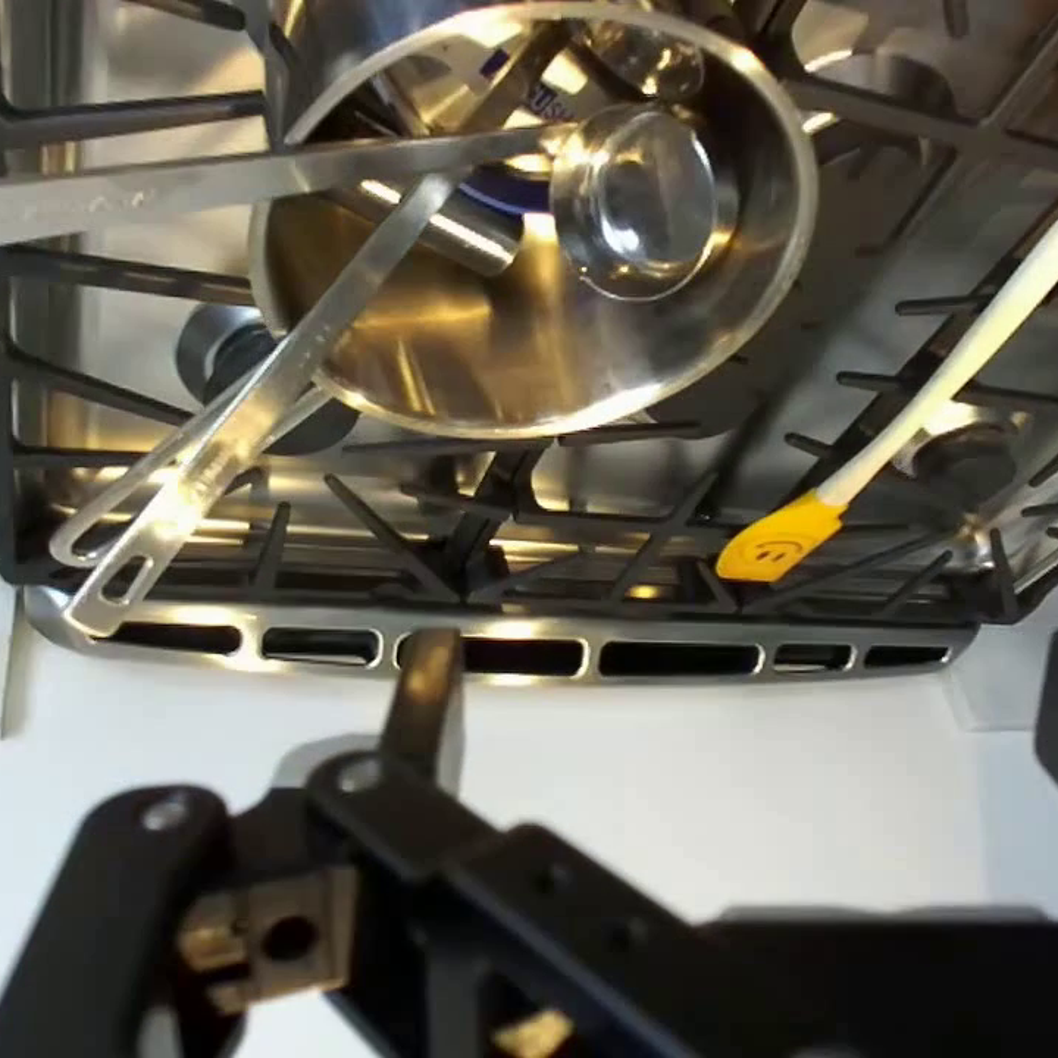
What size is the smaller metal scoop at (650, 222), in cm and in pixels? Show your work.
True size ≈ 6.8 cm
Endpoints: (581, 122), (689, 279)
Size in pixels = √((689 - 581)² + (279 - 122)²) = 191 px
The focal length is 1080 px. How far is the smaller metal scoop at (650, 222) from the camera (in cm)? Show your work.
Depth = focal length · true size / size in pixels = 1080 · 6.8 / 191 = 38.5 cm
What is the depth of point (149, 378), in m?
0.55
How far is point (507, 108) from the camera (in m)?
0.36
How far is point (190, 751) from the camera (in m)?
0.68
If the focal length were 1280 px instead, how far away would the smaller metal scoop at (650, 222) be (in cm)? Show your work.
Depth = focal length · true size / size in pixels = 1280 · 6.8 / 191 = 45.6 cm
